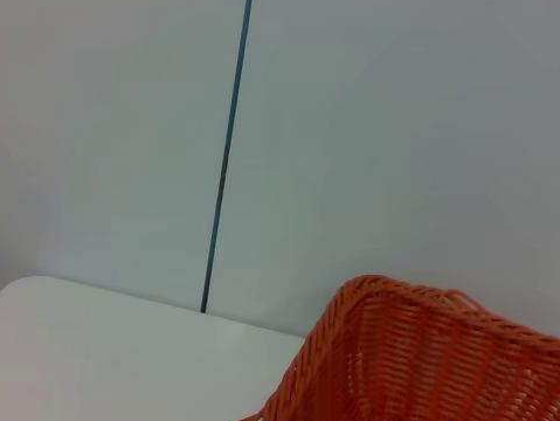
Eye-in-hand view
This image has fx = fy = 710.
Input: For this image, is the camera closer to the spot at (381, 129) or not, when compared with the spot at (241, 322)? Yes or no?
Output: yes
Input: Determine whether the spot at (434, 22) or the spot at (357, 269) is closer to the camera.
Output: the spot at (434, 22)
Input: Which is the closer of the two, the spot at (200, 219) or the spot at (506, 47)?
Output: the spot at (506, 47)
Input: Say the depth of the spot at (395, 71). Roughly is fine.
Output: 47 cm
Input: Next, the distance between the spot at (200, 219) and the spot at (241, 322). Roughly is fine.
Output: 10 cm
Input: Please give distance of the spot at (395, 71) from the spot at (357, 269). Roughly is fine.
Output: 15 cm
